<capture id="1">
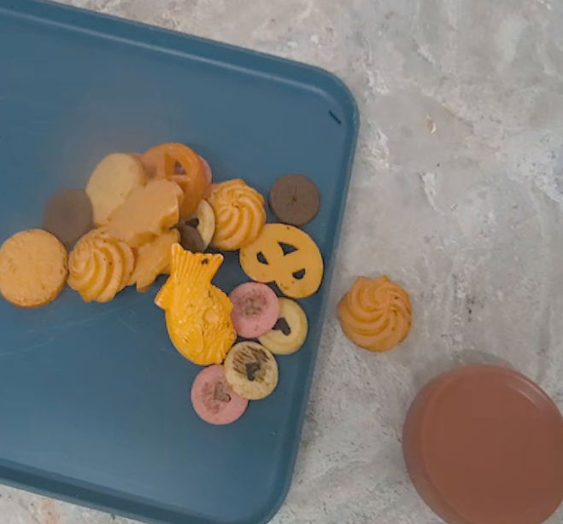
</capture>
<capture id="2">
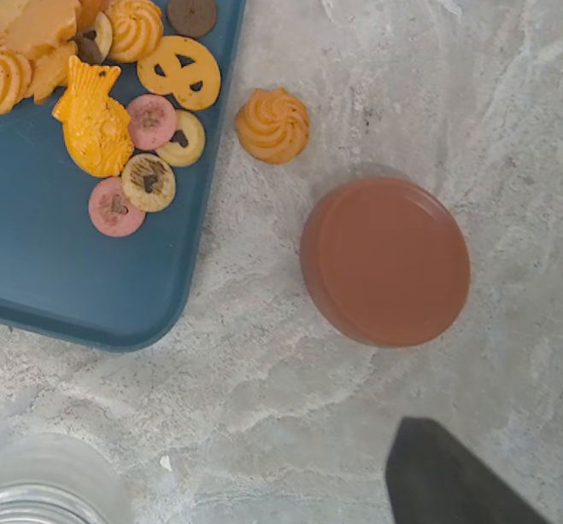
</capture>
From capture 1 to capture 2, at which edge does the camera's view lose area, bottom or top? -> Top.
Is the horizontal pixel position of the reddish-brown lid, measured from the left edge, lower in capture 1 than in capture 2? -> No.
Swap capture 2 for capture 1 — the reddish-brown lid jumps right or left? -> Right.
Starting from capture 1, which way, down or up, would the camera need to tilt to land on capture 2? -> Down.
